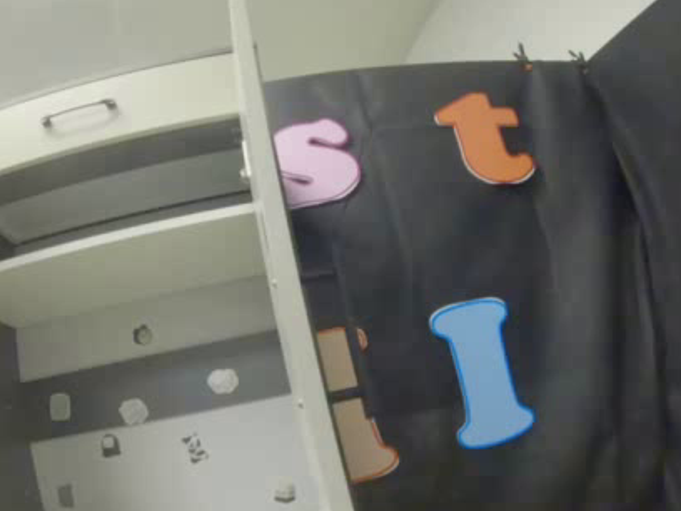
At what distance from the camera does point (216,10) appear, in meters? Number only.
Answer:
2.221
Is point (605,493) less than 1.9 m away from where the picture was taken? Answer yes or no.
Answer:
Yes.
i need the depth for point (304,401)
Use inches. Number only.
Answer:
13.4
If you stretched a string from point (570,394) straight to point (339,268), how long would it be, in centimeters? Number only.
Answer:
54.2
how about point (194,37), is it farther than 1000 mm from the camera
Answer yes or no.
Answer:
Yes.
